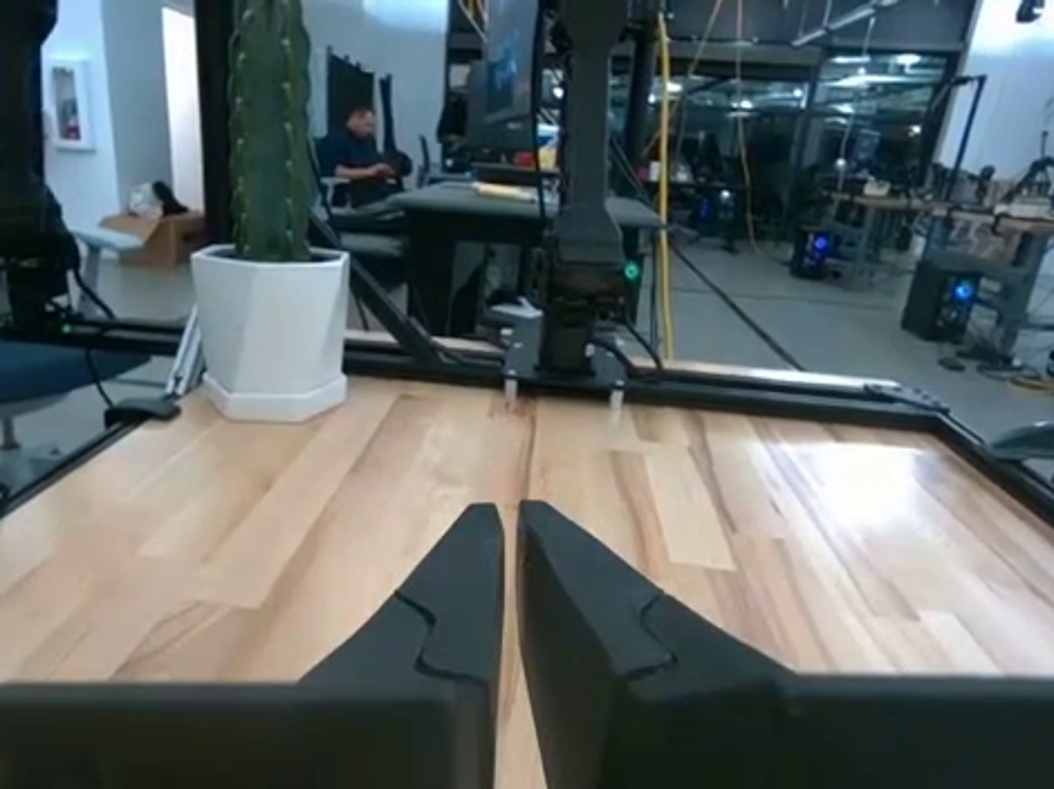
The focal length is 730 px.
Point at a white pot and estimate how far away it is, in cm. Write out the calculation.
Location: (272, 303)
Edges: (270, 263), (270, 420)
Apparent span = 420 - 263 = 157 px
Real span: about 13.8 cm
Depth = focal length * real span / apparent span = 730 * 13.8 / 157 = 64.2 cm
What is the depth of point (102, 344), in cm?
82.3
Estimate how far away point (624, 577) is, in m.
0.078
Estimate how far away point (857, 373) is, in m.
3.945
